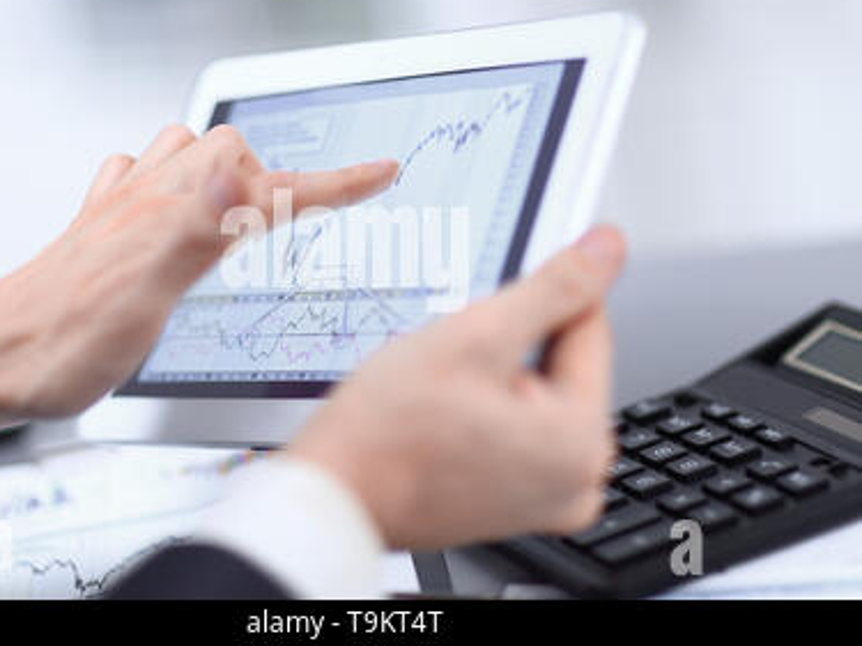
Query: Now determine: the white tablet at pixel (x=458, y=171) or the paper document at pixel (x=77, y=525), which is farther from the camera?
Result: the paper document
Query: Actual length of the white tablet at pixel (x=458, y=171), please.
Result: approx. 249mm
